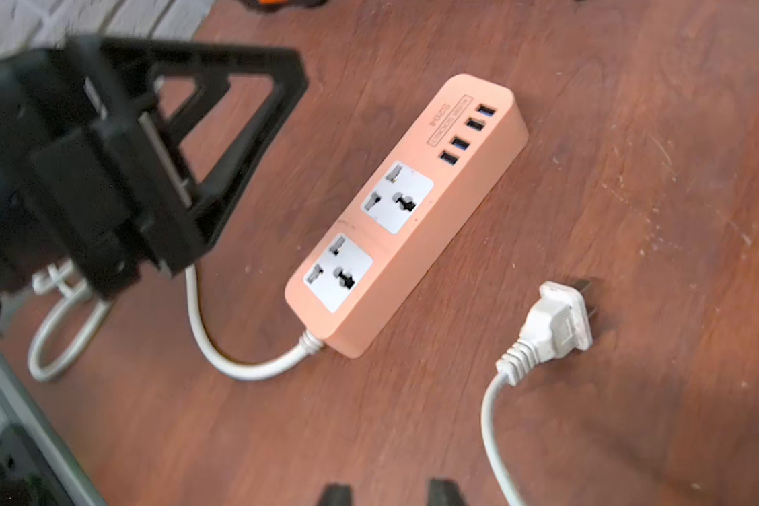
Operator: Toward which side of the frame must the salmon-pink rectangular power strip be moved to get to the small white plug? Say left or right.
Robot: Right.
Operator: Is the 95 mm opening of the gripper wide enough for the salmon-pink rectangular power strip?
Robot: Yes.
